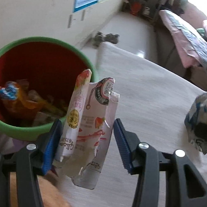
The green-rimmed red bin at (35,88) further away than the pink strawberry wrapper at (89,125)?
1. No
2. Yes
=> 2
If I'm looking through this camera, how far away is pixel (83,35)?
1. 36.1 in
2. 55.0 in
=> 1
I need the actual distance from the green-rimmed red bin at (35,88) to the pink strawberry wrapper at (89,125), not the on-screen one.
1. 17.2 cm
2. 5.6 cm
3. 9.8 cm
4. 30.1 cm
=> 4
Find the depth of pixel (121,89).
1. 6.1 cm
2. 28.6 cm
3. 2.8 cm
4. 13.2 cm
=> 2
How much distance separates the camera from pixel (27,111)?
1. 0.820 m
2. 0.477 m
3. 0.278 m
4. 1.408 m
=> 3
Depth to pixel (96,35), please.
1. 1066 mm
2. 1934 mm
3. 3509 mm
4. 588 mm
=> 1
